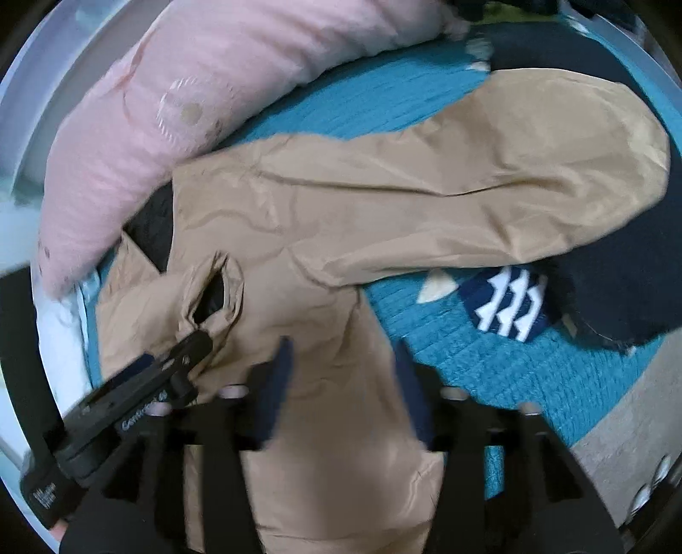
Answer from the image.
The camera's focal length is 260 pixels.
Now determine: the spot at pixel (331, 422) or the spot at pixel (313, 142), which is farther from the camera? The spot at pixel (313, 142).
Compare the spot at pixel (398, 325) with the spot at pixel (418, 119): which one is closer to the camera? The spot at pixel (398, 325).
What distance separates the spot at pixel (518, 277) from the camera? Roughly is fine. 19 centimetres.
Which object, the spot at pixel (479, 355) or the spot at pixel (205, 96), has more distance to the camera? The spot at pixel (205, 96).
